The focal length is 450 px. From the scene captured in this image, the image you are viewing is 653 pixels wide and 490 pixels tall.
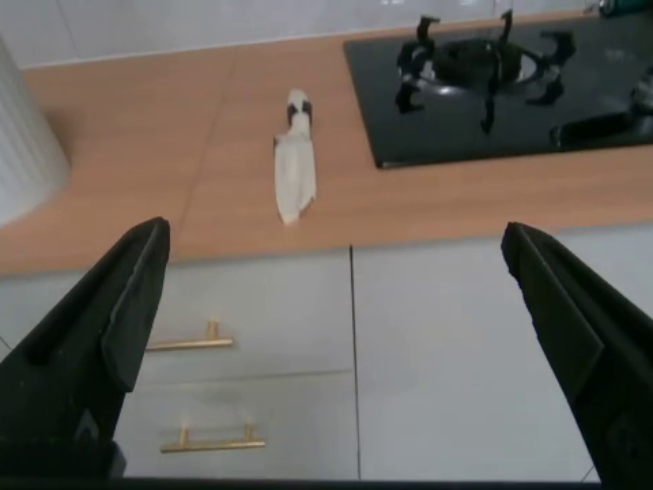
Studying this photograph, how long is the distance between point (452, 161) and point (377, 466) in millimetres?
618

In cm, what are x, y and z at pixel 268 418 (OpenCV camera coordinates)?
(-8.7, 25.8, 66.0)

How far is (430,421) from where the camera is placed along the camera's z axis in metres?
0.713

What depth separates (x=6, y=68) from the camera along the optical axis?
1.323 feet

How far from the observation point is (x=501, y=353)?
22.73 inches

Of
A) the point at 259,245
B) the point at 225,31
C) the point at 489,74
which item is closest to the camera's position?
the point at 259,245

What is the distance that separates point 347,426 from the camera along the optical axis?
2.307 ft

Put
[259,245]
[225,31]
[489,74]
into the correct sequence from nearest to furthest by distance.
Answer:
[259,245] → [489,74] → [225,31]

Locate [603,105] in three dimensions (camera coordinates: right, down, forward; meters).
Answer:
(0.330, -0.167, 0.548)

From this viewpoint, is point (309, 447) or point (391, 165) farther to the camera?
point (309, 447)

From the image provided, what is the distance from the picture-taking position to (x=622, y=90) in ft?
1.891

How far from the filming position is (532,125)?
519 millimetres

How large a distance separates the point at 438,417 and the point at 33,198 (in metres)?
0.630

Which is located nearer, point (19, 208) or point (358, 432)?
point (19, 208)

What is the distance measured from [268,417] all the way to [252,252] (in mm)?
356

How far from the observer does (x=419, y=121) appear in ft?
1.760

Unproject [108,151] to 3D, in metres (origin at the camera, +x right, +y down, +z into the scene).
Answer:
(-0.272, -0.116, 0.541)

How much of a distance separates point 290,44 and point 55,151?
49.0 centimetres

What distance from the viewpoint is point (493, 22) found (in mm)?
834

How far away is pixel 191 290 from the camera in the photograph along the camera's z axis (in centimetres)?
45.2

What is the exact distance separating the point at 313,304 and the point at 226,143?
0.723 ft

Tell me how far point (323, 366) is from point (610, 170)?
0.385m

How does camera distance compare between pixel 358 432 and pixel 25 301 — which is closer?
pixel 25 301
